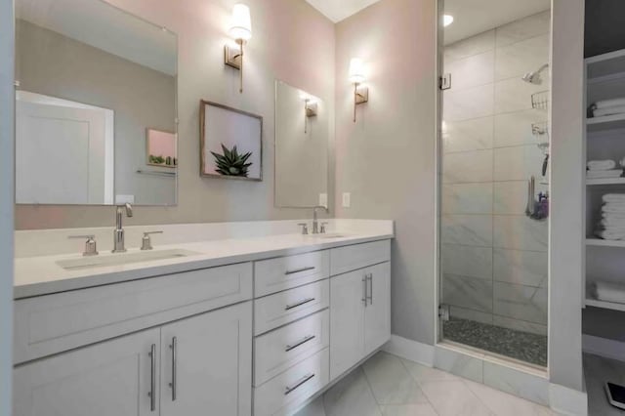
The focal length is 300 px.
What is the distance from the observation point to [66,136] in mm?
1199

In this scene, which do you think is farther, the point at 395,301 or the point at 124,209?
the point at 395,301

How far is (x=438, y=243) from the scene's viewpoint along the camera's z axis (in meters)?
1.99

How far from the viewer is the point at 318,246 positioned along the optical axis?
4.85 feet

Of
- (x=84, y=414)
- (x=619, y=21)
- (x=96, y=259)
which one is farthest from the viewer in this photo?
(x=619, y=21)

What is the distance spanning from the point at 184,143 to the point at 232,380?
1.13 metres

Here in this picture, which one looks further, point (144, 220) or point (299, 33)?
point (299, 33)

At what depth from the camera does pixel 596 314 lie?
6.78ft

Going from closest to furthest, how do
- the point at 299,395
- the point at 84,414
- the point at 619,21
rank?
1. the point at 84,414
2. the point at 299,395
3. the point at 619,21

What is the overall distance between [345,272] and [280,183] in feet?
2.58

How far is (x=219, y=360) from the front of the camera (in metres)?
1.07

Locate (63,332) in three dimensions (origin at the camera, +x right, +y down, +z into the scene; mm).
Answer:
(-632, 317, 757)

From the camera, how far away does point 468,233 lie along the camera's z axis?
7.61 feet

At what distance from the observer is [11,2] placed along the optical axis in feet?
1.23

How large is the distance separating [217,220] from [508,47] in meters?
2.46

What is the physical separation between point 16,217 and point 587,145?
312cm

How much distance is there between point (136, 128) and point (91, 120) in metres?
0.17

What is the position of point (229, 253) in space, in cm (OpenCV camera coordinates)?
(-32, 18, 117)

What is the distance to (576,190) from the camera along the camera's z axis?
1.46m

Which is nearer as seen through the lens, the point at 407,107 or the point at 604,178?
the point at 604,178

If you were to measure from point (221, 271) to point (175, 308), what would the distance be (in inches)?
7.5

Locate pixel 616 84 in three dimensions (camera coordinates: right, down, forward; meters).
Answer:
(1.92, -0.78, 1.88)

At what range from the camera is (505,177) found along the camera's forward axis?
224cm
